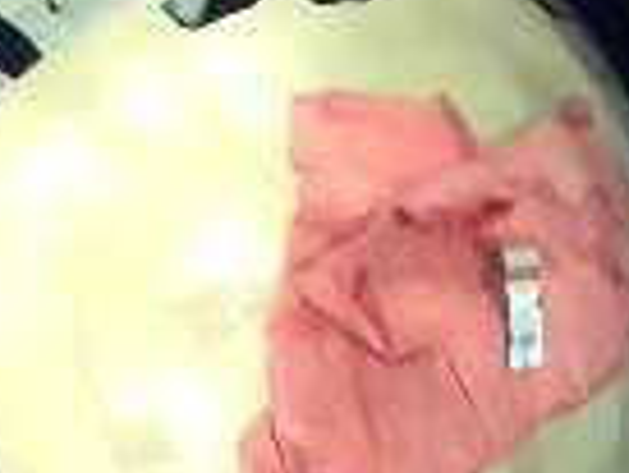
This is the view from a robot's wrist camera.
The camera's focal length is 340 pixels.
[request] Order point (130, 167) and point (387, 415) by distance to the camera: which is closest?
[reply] Point (387, 415).
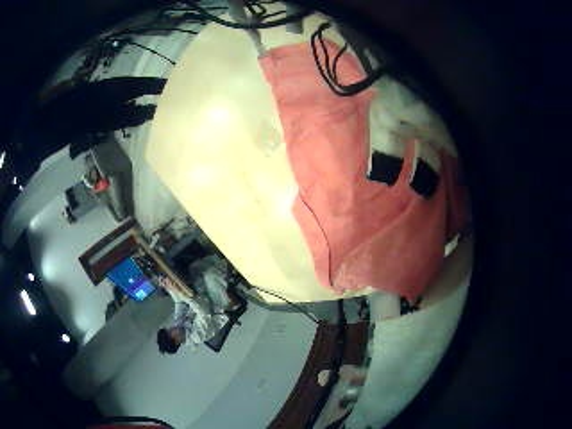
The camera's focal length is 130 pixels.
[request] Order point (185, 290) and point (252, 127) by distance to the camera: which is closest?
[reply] Point (252, 127).
